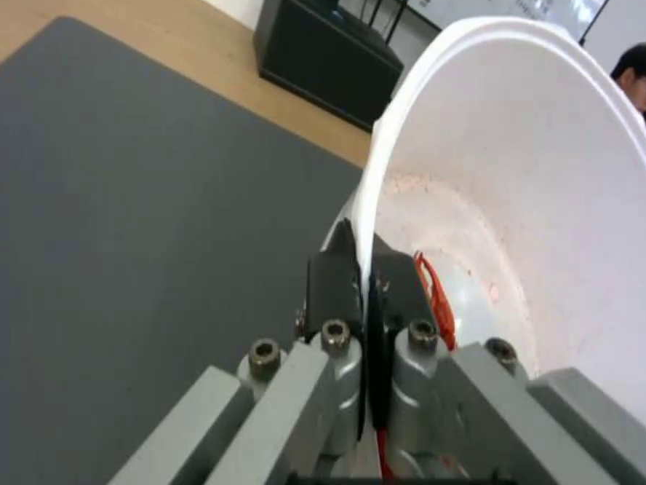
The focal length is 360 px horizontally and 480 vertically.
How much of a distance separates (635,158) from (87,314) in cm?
29.9

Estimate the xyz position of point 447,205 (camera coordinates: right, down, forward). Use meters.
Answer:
(0.082, -0.018, 0.230)

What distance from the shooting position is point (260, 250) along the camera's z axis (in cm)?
27.6

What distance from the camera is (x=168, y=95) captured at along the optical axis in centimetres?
34.3

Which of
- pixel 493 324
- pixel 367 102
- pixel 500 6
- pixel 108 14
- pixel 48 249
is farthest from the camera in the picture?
pixel 500 6

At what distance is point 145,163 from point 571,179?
0.957 ft

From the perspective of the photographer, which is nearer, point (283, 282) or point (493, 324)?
point (493, 324)

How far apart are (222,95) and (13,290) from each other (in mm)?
271

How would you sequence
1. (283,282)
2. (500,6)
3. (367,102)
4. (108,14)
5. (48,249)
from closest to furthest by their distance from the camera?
1. (48,249)
2. (283,282)
3. (108,14)
4. (367,102)
5. (500,6)

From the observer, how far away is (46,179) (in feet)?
0.713

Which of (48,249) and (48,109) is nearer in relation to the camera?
(48,249)

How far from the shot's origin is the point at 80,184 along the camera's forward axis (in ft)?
0.748

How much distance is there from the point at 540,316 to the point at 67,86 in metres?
0.371

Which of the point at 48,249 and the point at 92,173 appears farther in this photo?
the point at 92,173

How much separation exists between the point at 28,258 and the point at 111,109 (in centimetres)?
13.8

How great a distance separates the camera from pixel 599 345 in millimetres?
209

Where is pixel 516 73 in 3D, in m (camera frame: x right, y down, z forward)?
(0.102, -0.067, 0.184)

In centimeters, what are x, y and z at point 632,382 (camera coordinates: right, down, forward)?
(17.4, 5.9, 19.5)

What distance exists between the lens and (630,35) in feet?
9.134

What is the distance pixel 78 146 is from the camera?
24.6 centimetres

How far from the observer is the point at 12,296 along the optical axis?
169 millimetres

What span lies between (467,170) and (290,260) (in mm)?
141

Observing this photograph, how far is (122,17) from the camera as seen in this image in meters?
0.394
